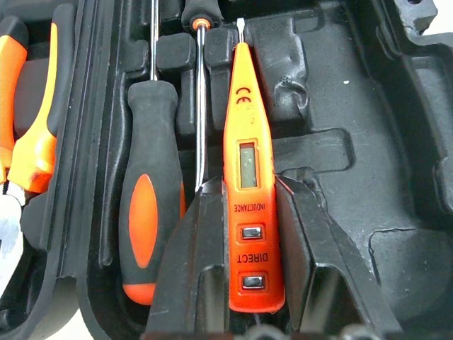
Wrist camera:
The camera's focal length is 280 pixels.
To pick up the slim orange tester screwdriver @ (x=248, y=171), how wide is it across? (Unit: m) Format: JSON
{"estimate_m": 0.016}
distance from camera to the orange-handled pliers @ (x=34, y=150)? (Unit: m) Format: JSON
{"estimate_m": 0.117}
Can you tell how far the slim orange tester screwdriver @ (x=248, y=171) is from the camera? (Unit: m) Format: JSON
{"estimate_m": 0.091}
